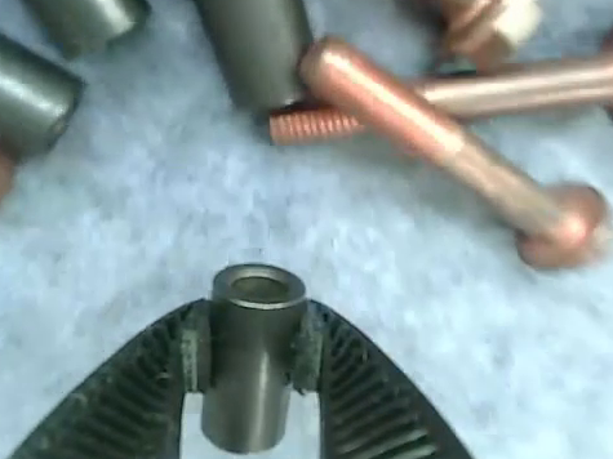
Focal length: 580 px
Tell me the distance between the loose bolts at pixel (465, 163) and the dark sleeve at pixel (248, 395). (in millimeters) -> 61 mm
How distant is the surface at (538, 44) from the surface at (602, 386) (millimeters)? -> ~96 mm
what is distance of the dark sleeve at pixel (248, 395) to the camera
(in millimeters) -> Around 115 mm.
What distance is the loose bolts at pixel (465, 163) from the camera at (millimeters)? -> 108 mm or so.
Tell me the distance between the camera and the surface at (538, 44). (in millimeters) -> Approximately 111 mm.
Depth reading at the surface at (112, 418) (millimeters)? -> 89 mm or so.
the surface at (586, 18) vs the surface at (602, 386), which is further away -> I think the surface at (602, 386).
